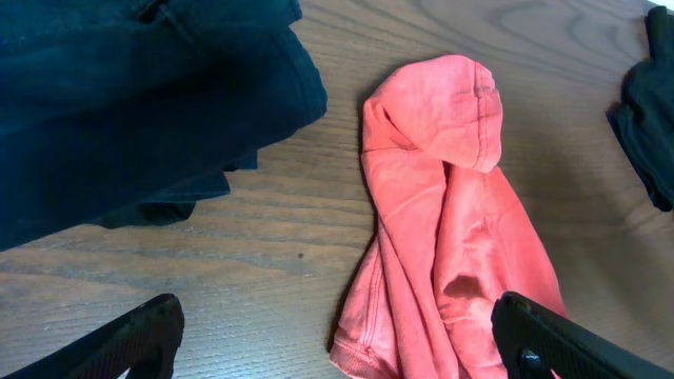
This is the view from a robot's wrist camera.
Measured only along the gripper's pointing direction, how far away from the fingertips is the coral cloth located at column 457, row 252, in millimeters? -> 151 millimeters.
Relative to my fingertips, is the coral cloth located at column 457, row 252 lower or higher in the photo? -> Higher.
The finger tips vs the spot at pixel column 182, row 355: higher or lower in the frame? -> Higher.
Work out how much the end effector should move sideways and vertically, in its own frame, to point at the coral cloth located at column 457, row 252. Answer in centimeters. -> Right 9.4 centimeters; down 9.1 centimeters.
